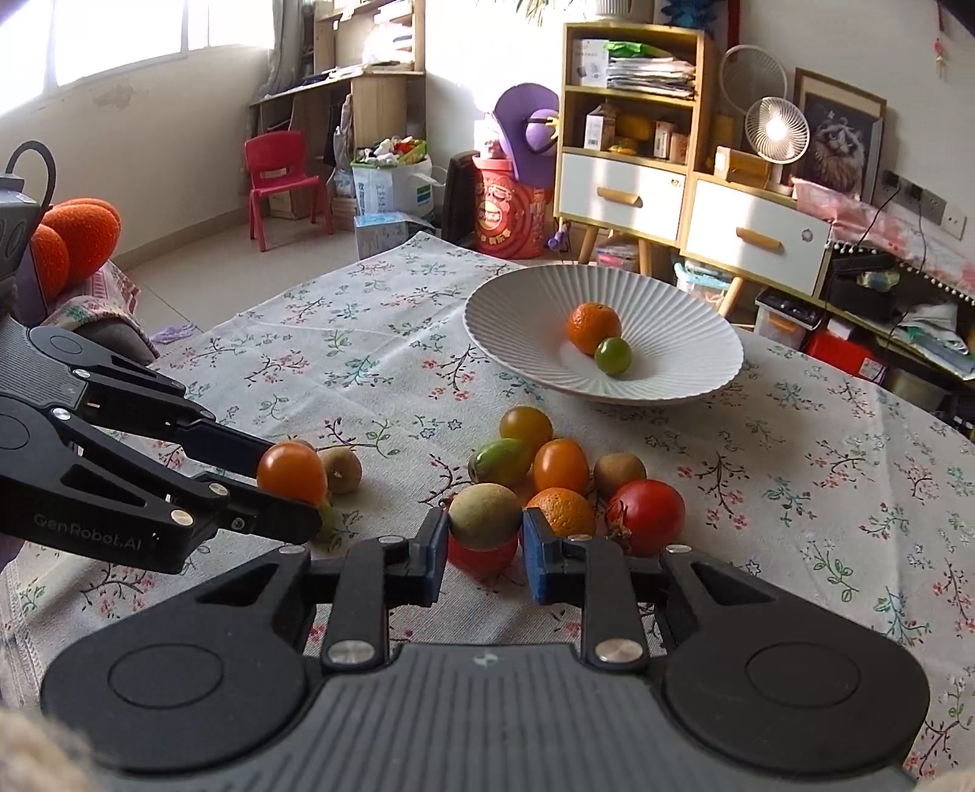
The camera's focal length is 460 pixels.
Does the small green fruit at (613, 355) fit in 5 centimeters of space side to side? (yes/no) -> yes
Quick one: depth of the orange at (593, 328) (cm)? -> 32.5 centimeters
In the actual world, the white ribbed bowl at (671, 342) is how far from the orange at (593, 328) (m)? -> 0.070 meters
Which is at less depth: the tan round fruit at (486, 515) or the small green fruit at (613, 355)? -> the tan round fruit
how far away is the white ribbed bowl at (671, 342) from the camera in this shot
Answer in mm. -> 338 millimeters
